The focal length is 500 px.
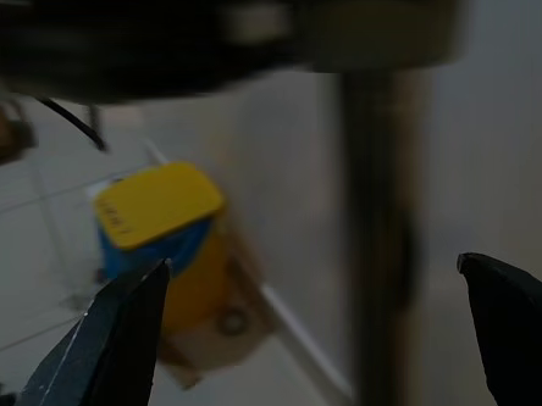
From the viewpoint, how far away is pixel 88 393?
0.069 metres

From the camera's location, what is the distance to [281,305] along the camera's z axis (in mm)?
933

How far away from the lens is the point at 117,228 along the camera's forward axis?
933mm

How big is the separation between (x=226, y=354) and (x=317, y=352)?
21.0cm

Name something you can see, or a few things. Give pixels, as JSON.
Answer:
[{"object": "thin broom shaft", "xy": [377, 265]}]

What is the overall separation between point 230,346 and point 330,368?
236 mm

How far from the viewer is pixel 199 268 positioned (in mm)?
977

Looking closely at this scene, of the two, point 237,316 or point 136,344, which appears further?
point 237,316

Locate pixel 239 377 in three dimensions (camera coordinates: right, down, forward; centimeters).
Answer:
(-5.9, 32.5, 92.8)

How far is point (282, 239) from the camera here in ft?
2.751

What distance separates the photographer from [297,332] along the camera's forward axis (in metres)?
0.887

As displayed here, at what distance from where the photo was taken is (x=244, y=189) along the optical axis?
0.910m

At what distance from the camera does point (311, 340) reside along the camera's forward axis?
0.866 metres

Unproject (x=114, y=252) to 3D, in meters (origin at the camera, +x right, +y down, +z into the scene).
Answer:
(-0.299, 0.095, 0.938)

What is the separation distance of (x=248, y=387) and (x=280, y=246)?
273 mm
